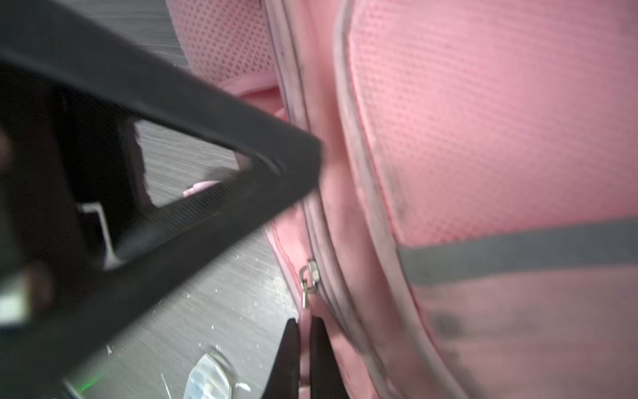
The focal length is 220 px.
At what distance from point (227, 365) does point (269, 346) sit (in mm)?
52

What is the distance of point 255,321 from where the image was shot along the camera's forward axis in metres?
0.183

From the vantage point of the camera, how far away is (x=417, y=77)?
6.1cm

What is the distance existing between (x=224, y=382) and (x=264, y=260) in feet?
0.359

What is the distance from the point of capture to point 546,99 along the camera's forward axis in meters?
0.055

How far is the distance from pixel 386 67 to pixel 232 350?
0.223 meters

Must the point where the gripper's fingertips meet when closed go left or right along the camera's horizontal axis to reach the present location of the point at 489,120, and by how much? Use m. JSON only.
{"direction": "right", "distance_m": 0.049}

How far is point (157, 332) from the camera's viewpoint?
23.5cm

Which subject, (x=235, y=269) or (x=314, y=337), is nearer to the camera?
(x=314, y=337)

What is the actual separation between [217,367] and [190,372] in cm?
4.8

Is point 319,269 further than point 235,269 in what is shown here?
No

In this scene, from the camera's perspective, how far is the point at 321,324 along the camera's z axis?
8.4 cm

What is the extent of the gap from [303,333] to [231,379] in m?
0.164

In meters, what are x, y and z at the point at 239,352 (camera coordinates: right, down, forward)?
(-0.057, 0.122, 0.192)

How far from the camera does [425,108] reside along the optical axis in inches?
2.38

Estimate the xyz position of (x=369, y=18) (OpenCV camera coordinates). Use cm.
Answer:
(1.7, -4.7, 6.1)

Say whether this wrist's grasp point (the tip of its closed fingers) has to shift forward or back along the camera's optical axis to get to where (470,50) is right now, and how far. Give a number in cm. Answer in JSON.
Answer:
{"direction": "back", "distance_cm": 3.7}

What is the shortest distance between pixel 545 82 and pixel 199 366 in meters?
0.270

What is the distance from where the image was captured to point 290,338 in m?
0.079

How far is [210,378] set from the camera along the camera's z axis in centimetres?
19.3

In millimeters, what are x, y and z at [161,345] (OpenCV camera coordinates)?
(-150, 142, 233)

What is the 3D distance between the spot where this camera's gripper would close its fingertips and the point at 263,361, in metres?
0.120

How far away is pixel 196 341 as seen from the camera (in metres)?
0.212

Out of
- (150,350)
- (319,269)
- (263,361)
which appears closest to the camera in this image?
(319,269)

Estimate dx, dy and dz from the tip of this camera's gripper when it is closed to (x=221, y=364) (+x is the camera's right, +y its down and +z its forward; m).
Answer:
(-0.075, 0.088, 0.107)

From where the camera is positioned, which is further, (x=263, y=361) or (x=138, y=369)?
(x=138, y=369)

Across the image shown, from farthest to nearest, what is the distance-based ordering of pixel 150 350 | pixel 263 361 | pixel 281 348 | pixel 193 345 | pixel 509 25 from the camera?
pixel 150 350
pixel 193 345
pixel 263 361
pixel 281 348
pixel 509 25
